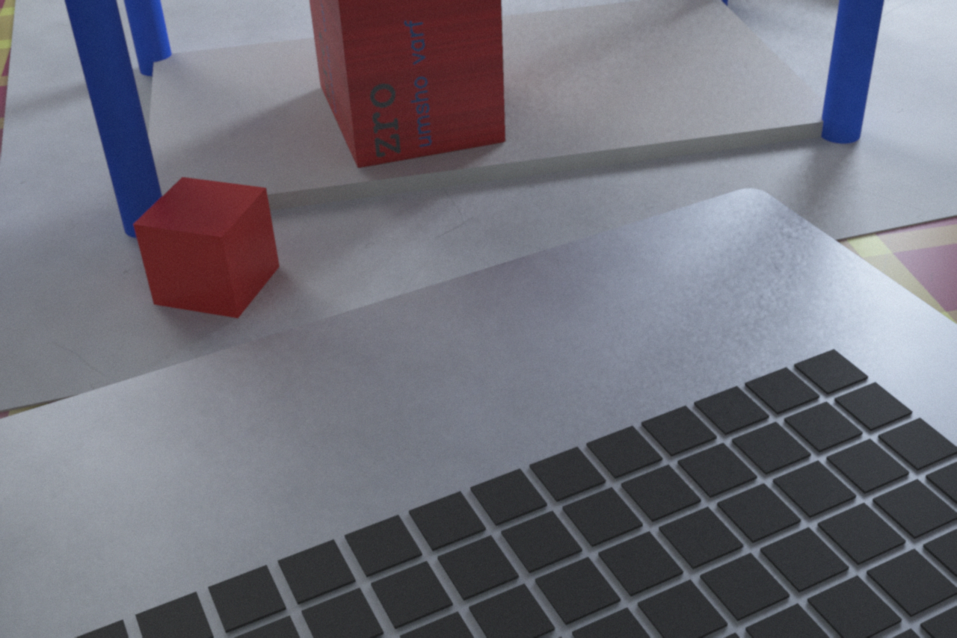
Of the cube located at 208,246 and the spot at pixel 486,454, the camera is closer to the spot at pixel 486,454.
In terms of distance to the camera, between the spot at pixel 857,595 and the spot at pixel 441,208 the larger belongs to the spot at pixel 441,208.
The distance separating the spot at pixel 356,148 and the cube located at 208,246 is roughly four inches.
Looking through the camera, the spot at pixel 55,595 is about twelve inches away.
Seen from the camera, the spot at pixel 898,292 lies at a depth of fifteen inches.
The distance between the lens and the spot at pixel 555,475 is thirteen inches.
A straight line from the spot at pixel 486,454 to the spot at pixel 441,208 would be six inches long.
